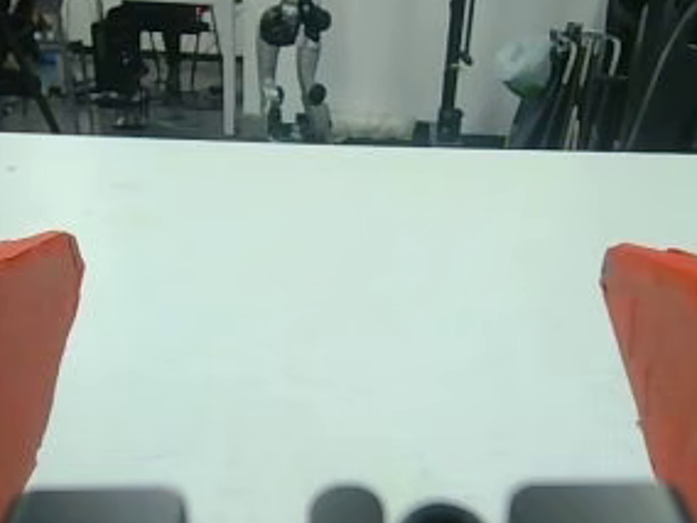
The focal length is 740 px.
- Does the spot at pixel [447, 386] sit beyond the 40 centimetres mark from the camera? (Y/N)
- N.
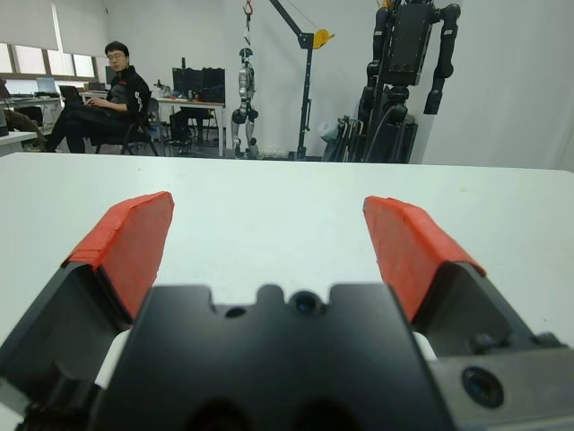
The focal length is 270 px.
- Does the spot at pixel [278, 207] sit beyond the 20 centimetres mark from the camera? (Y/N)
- Y.
